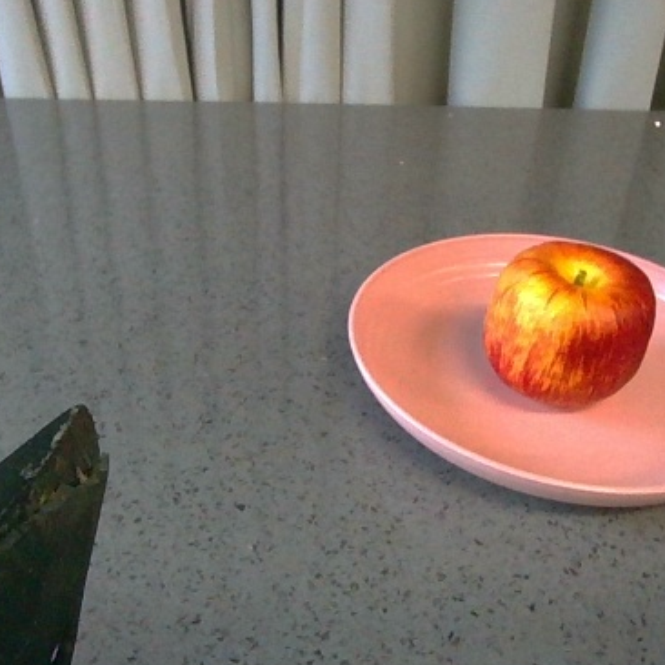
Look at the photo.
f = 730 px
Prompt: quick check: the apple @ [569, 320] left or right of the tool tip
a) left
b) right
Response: b) right

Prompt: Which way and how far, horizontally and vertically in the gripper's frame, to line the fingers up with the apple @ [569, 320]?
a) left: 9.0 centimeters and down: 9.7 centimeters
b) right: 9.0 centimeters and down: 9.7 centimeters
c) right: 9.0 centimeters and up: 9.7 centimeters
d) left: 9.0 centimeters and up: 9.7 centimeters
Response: b) right: 9.0 centimeters and down: 9.7 centimeters

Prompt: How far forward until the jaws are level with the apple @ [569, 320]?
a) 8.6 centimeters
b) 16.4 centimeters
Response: b) 16.4 centimeters

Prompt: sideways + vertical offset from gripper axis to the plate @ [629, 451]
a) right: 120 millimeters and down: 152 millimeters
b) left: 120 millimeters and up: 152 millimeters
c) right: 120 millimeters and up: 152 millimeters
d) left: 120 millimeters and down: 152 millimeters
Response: a) right: 120 millimeters and down: 152 millimeters

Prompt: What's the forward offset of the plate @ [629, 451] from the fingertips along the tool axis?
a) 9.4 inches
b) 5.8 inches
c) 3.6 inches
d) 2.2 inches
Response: b) 5.8 inches

